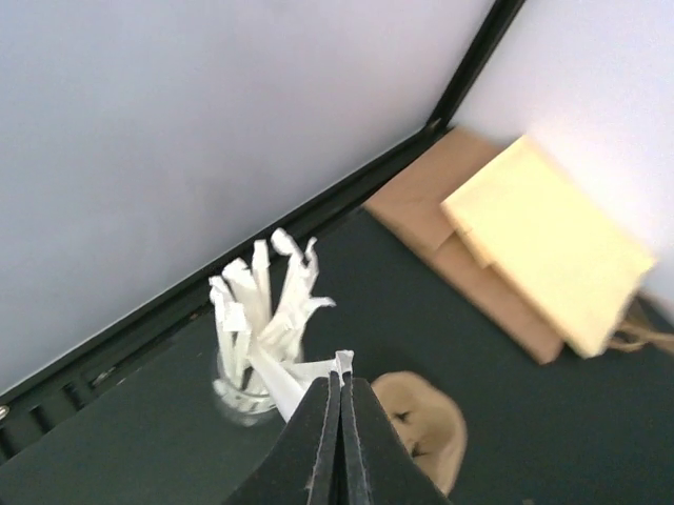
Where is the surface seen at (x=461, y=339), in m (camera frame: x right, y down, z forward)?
(0.149, 0.102, 0.496)

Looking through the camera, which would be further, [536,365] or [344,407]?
[536,365]

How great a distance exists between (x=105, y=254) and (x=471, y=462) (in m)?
0.412

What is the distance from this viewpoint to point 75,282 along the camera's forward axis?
0.354 metres

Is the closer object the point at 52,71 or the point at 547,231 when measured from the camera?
the point at 52,71

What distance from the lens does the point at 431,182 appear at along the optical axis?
1.926 ft

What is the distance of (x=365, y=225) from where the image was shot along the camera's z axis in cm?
54.3

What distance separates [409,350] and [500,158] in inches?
12.60

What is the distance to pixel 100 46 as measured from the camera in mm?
221

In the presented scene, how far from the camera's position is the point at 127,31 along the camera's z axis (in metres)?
0.225

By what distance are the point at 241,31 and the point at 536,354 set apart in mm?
469

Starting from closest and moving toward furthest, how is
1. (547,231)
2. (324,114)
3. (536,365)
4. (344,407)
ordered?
1. (344,407)
2. (324,114)
3. (536,365)
4. (547,231)

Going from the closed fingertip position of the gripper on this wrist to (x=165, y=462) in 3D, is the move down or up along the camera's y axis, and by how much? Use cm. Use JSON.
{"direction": "down", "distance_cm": 15.2}

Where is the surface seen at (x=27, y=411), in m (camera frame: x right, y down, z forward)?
(-0.285, 0.145, 0.376)

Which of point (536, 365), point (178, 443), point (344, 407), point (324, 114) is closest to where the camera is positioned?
point (344, 407)

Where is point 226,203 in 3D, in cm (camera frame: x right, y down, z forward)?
(-11.8, -5.5, 43.9)

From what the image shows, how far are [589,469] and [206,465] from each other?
411 mm

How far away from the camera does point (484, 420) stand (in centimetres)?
45.5

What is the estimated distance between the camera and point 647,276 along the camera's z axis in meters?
0.610

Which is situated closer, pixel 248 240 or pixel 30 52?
pixel 30 52

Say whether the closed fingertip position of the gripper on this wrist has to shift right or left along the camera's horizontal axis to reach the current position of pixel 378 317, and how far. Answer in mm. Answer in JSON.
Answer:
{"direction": "right", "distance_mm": 47}

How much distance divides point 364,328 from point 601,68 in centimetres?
44.1

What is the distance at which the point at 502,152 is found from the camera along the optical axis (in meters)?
0.605

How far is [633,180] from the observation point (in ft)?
1.821

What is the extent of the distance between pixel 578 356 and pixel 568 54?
1.286ft

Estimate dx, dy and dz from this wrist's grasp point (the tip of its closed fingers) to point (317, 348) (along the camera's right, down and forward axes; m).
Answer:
(-0.023, 0.069, 0.353)

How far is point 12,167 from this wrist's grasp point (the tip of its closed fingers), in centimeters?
25.1
